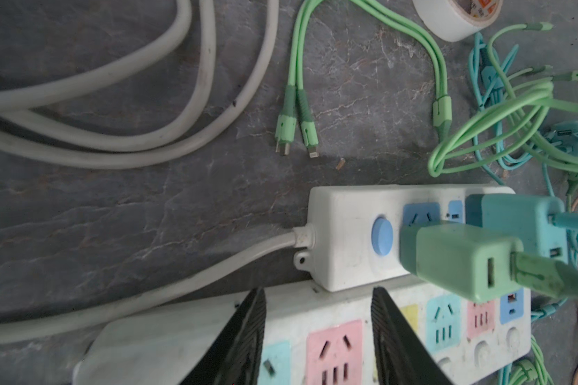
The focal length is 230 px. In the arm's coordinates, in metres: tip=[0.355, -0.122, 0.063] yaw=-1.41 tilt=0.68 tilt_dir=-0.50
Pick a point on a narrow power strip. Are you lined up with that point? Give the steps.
Narrow power strip: at (148, 347)
Where the gripper would land, going straight down: (279, 264)
Gap right in the image ≈ -0.060 m
Gap up in the image ≈ -0.012 m
Image right, in the arm's axes = (cos(yaw), sin(yaw)) = (cos(-1.41), sin(-1.41)) = (0.160, -0.987)
Image up, in the arm's axes = (-sin(yaw), cos(yaw)) = (0.987, 0.160)
Move = gap right · image right + gap up · image up = -0.060 · (0.160, -0.987) + (-0.012) · (0.987, 0.160) = (-0.021, 0.057) m
Target = tip + move = (0.355, -0.122) + (-0.021, 0.057) = (0.334, -0.065) m
Distance to move = √((-0.021)² + 0.057²) = 0.061 m
Lined up (within 0.02 m)? 0.061 ≥ 0.02, so no
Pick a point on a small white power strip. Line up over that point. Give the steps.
Small white power strip: at (343, 262)
Where the gripper would land, going straight down: (279, 264)
Gap right in the image ≈ 0.026 m
Gap up in the image ≈ 0.006 m
Image right, in the arm's axes = (cos(yaw), sin(yaw)) = (cos(-1.41), sin(-1.41)) = (0.160, -0.987)
Image up, in the arm's axes = (-sin(yaw), cos(yaw)) = (0.987, 0.160)
Move = gap right · image right + gap up · image up = 0.026 · (0.160, -0.987) + 0.006 · (0.987, 0.160) = (0.010, -0.025) m
Target = tip + move = (0.355, -0.122) + (0.010, -0.025) = (0.365, -0.147) m
Distance to move = √(0.010² + (-0.025)²) = 0.027 m
Lined up to begin with (within 0.02 m)? 0.027 ≥ 0.02, so no
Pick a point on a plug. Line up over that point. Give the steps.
Plug: at (285, 129)
Where the gripper would land, going straight down: (279, 264)
Gap right in the image ≈ -0.003 m
Gap up in the image ≈ 0.071 m
Image right, in the arm's axes = (cos(yaw), sin(yaw)) = (cos(-1.41), sin(-1.41)) = (0.160, -0.987)
Image up, in the arm's axes = (-sin(yaw), cos(yaw)) = (0.987, 0.160)
Move = gap right · image right + gap up · image up = -0.003 · (0.160, -0.987) + 0.071 · (0.987, 0.160) = (0.070, 0.014) m
Target = tip + move = (0.355, -0.122) + (0.070, 0.014) = (0.425, -0.108) m
Distance to move = √(0.070² + 0.014²) = 0.071 m
Lined up to begin with (within 0.02 m)? 0.071 ≥ 0.02, so no
